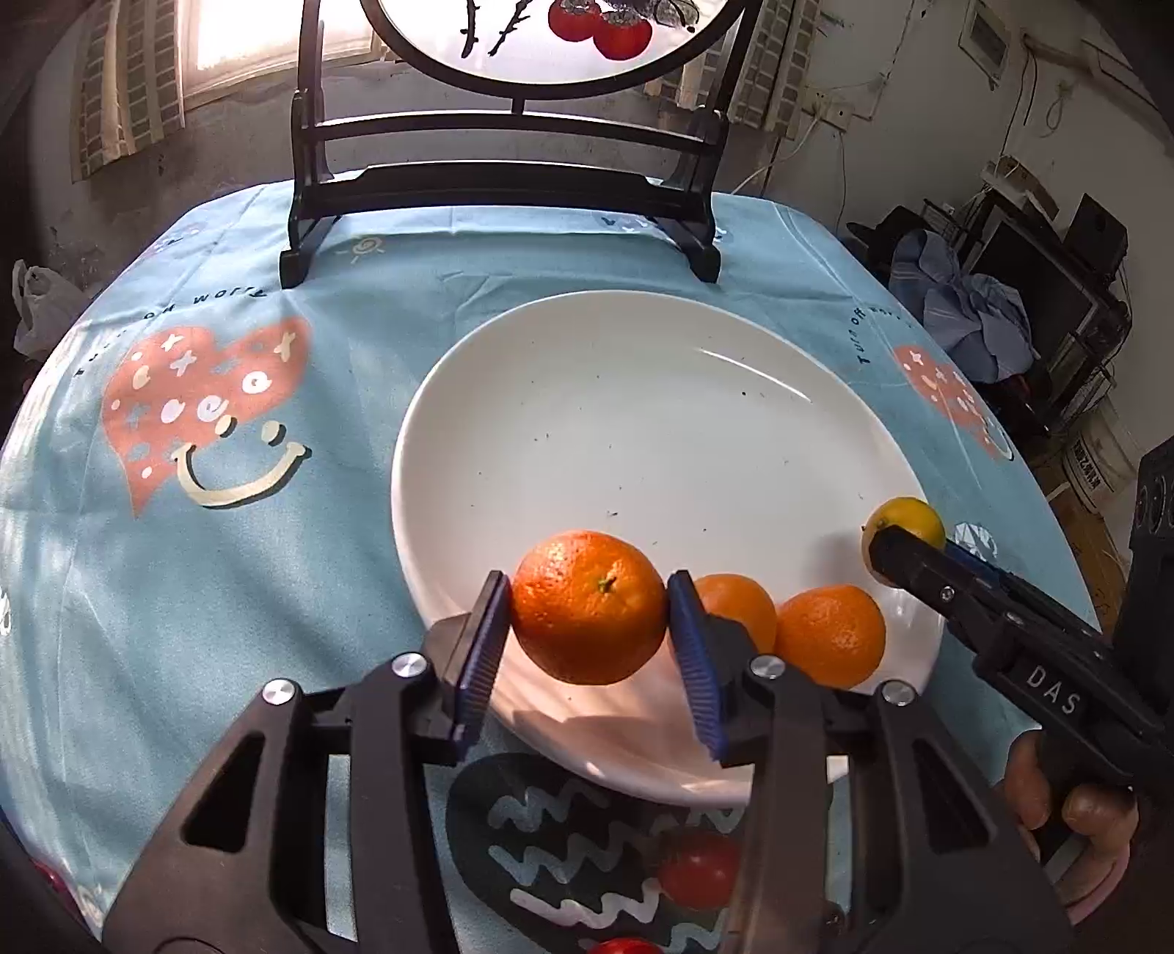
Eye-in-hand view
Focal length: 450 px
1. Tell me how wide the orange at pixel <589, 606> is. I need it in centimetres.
approx. 3.9 centimetres
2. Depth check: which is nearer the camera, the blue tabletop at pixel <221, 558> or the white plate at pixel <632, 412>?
the blue tabletop
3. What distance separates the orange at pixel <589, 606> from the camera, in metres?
approx. 0.105 metres
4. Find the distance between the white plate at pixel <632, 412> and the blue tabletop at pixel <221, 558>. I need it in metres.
approx. 0.208 metres
